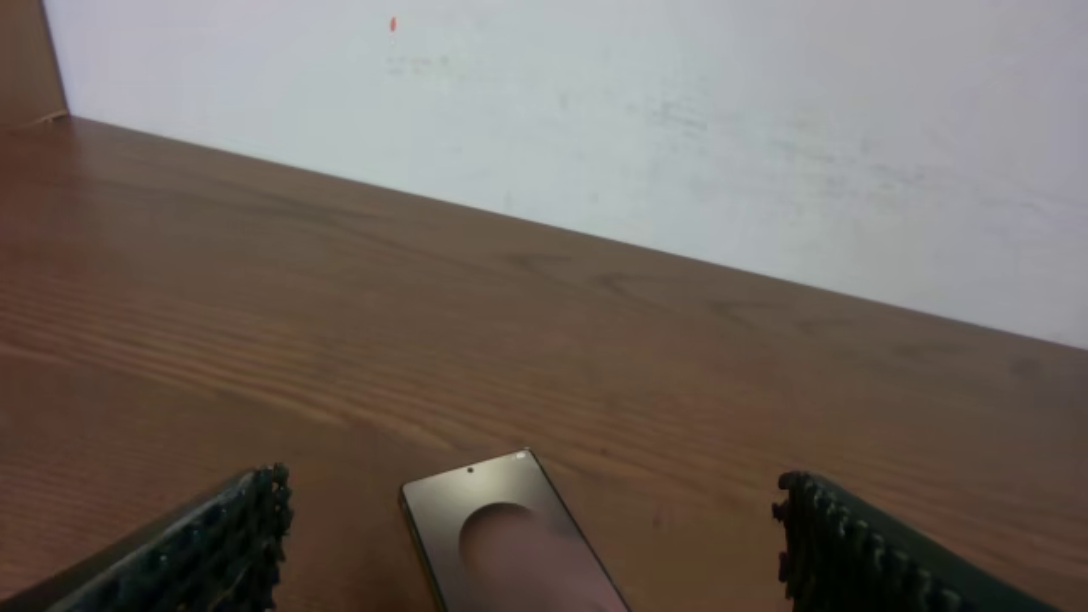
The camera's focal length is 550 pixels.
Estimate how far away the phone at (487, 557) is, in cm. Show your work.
Real size: about 7.5 cm
Edges: (431, 578), (576, 526)
Size in pixels = sqrt((576 - 431)^2 + (578 - 526)^2) = 154 px
Depth = focal length * real size / size in pixels = 550 * 7.5 / 154 = 26.8 cm
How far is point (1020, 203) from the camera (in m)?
0.573
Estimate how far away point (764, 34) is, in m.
0.512
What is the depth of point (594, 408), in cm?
37.5
